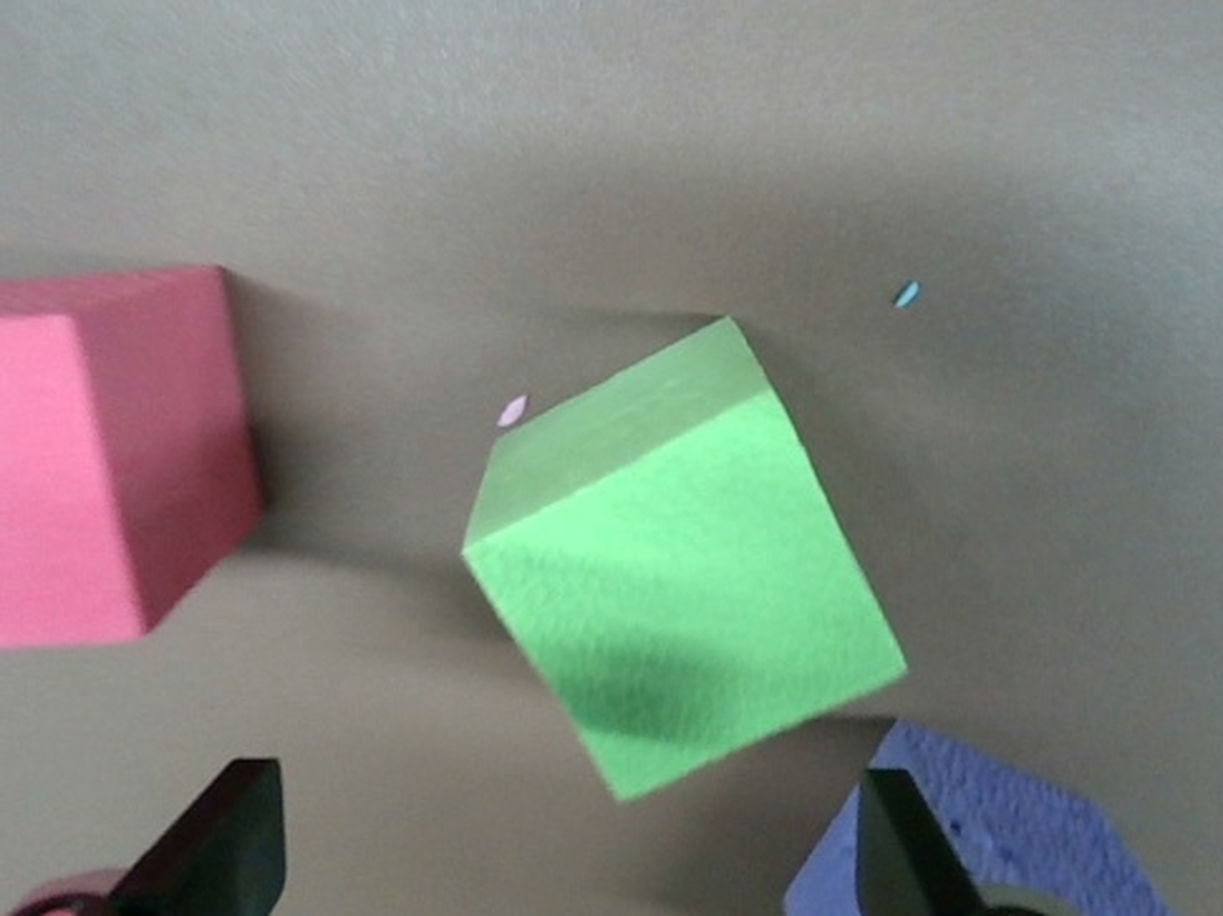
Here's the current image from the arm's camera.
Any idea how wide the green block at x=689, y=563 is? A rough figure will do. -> 6 centimeters
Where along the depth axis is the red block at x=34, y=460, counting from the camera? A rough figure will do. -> 16 centimeters
